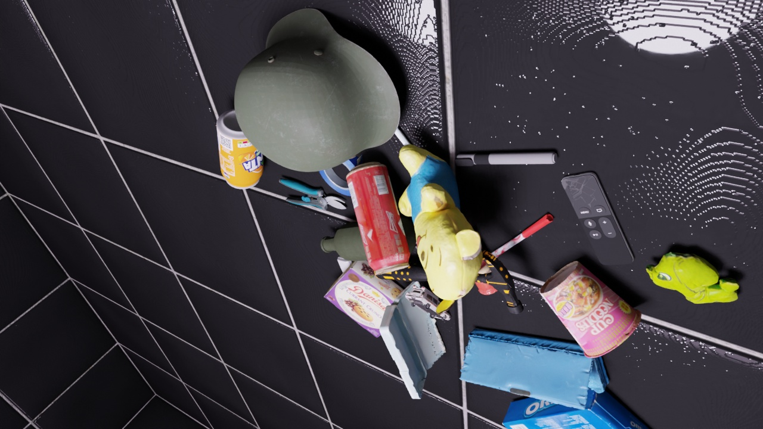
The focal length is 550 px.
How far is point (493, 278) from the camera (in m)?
0.890
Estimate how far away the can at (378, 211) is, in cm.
85.3
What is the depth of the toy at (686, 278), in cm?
67.6
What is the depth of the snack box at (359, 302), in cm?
110.4
